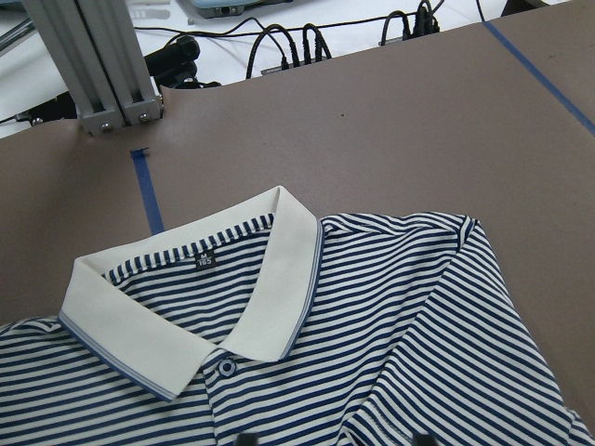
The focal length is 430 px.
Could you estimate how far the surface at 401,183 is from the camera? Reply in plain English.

The surface at 401,183 appears at a camera distance of 361 mm.

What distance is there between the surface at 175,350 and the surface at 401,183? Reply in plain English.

Between the surface at 175,350 and the surface at 401,183, the distance is 219 mm.

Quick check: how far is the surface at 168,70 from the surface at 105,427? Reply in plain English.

The distance separating the surface at 168,70 and the surface at 105,427 is roughly 397 mm.

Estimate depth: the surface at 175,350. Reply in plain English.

From where the picture was taken, the surface at 175,350 is about 271 mm away.

